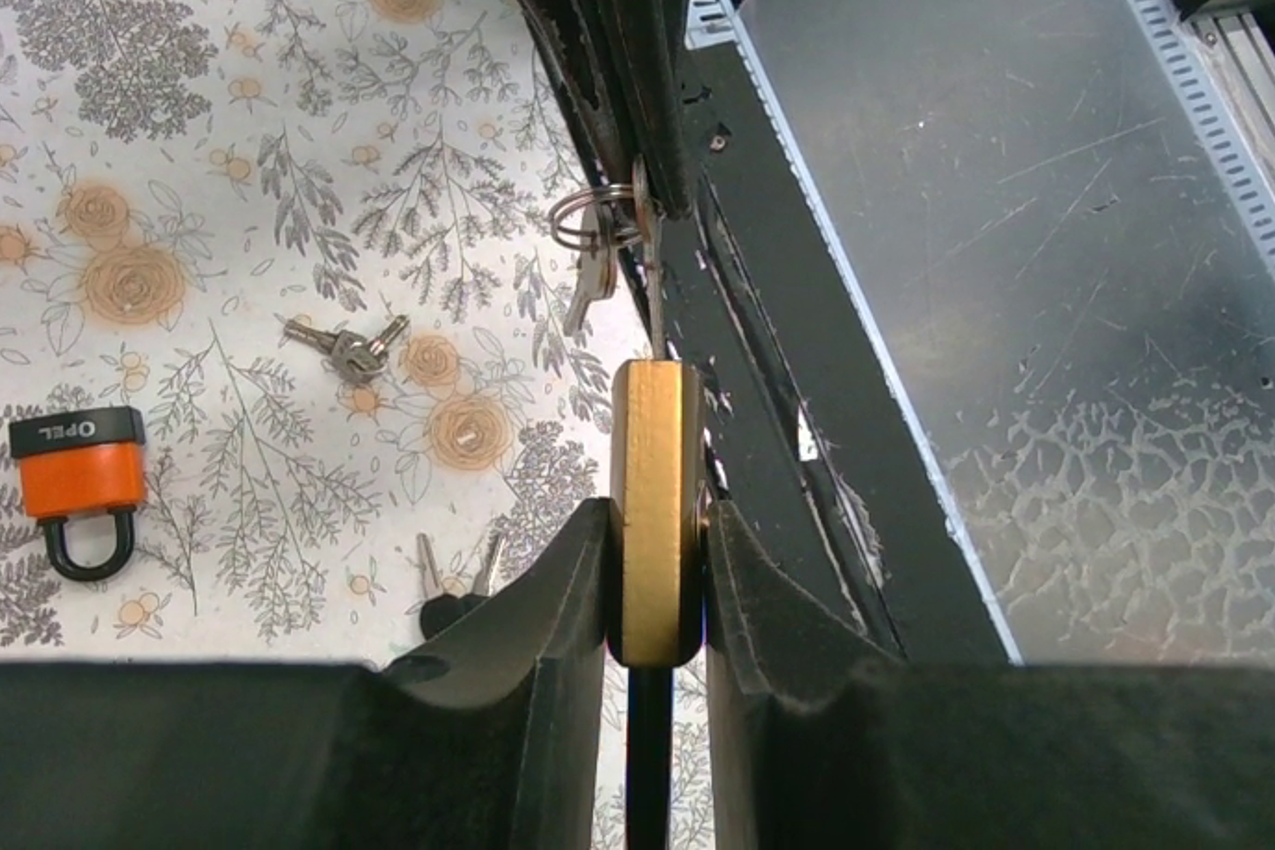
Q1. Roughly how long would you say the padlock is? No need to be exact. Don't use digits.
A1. seven centimetres

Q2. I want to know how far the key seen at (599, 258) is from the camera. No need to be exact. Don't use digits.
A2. sixteen centimetres

